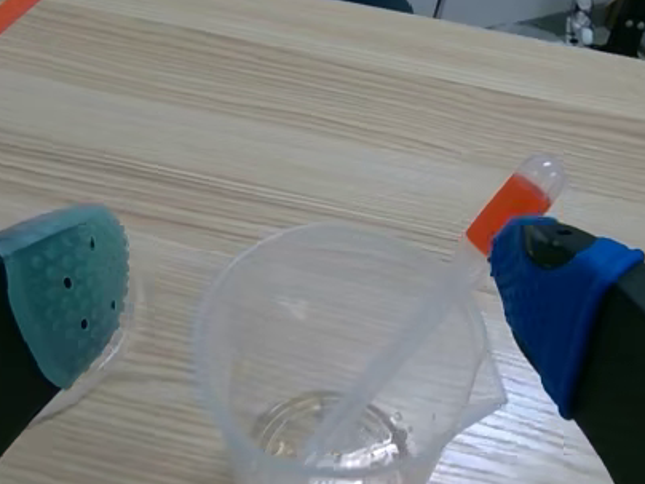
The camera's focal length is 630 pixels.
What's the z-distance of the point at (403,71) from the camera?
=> roughly 39.9 cm
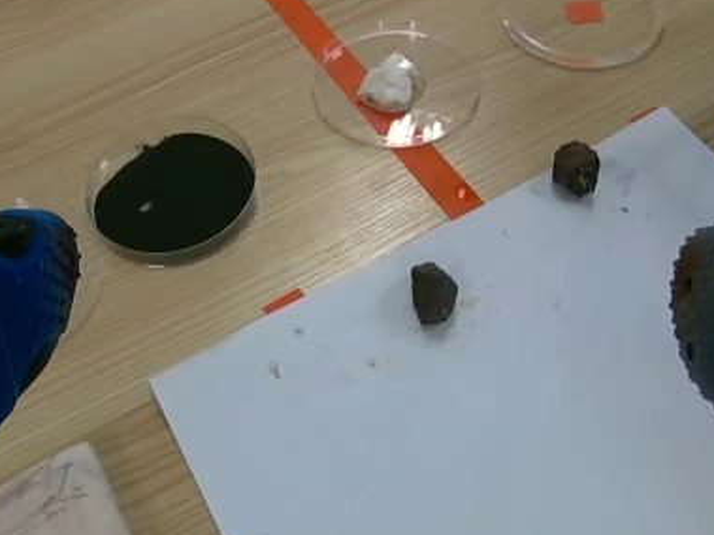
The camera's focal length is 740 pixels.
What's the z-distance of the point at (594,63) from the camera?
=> roughly 42.4 cm
